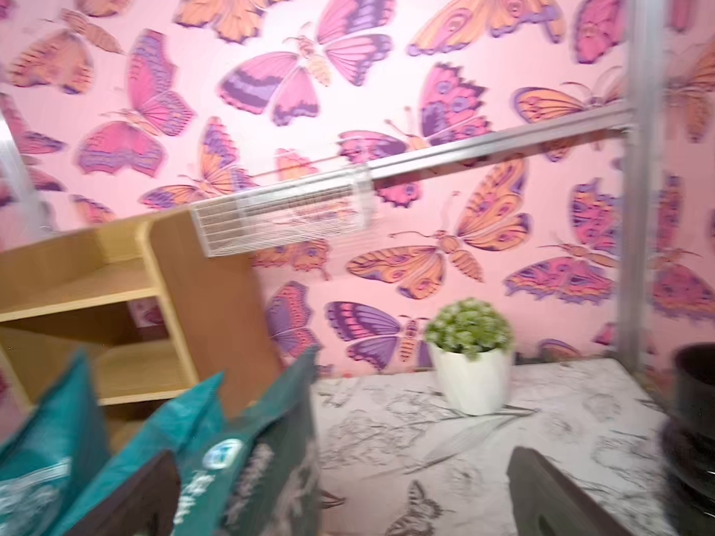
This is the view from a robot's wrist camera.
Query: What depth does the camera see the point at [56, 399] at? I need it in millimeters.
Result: 280 millimeters, roughly.
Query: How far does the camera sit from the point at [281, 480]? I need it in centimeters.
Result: Around 20.1 centimeters.
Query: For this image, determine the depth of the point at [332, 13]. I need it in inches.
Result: About 23.8 inches.
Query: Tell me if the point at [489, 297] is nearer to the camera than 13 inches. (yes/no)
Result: no
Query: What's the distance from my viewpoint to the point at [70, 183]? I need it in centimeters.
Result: It's roughly 75.8 centimeters from the lens.
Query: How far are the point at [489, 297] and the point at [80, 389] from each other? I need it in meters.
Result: approx 0.652 meters
